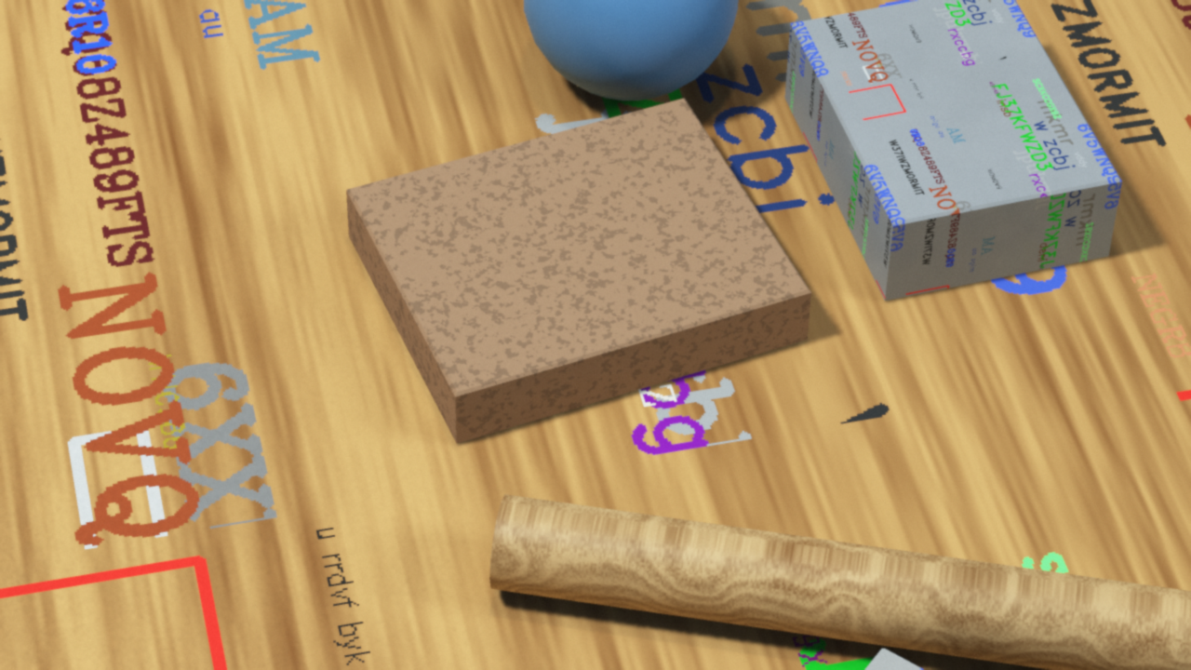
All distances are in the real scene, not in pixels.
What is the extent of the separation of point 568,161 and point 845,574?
0.171 m

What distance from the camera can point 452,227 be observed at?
0.887 metres

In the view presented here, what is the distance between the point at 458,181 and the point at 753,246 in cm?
8.6

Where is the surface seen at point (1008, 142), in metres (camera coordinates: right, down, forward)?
(0.117, -0.054, 0.899)

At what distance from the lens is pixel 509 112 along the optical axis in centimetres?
95.1

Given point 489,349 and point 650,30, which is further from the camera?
point 650,30

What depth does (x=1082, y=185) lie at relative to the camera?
88.7 cm

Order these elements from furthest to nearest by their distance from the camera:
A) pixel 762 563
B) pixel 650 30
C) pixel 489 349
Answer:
pixel 650 30 → pixel 489 349 → pixel 762 563

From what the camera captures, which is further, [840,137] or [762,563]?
[840,137]

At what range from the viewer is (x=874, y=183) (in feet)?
2.909

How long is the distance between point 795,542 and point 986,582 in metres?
0.049

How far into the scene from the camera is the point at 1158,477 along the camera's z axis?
2.797 feet

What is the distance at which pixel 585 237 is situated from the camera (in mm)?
885

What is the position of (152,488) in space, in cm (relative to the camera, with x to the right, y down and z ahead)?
(-11.8, 4.1, 84.5)

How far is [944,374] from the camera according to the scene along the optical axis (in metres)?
0.878

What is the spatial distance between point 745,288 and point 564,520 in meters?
0.102

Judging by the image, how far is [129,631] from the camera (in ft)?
2.662
